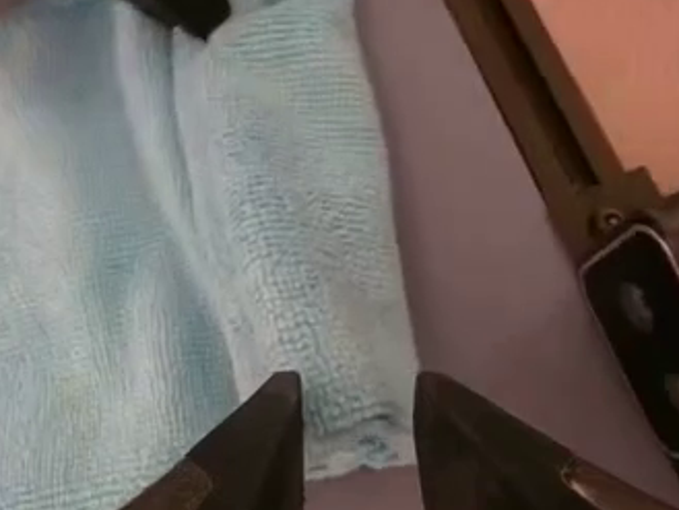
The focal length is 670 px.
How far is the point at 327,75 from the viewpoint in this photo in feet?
0.51

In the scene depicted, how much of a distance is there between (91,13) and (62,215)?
59 mm

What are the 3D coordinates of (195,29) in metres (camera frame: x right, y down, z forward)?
(-0.035, -0.054, 0.162)

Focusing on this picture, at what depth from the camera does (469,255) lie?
0.16 m

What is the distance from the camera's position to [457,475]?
83mm

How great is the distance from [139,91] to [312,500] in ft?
0.36

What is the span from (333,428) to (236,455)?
0.166 ft

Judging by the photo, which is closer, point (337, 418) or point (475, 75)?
point (337, 418)

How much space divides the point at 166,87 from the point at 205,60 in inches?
0.60

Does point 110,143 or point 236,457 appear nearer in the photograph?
point 236,457

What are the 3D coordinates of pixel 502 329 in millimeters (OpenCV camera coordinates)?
(37, 17, 155)

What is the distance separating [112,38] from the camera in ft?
0.58

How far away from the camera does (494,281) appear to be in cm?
15.8

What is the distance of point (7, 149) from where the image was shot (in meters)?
0.17

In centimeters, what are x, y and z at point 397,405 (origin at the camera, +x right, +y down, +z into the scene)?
(1.1, 2.9, 12.7)

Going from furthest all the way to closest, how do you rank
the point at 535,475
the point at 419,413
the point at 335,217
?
the point at 335,217
the point at 419,413
the point at 535,475

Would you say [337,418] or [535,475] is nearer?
[535,475]

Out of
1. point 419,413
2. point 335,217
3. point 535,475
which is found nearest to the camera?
point 535,475

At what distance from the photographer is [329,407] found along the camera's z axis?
4.81 inches

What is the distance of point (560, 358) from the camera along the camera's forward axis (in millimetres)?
152

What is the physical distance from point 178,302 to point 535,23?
0.360 ft

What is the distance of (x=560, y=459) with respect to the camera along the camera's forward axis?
75 mm

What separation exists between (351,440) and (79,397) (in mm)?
70
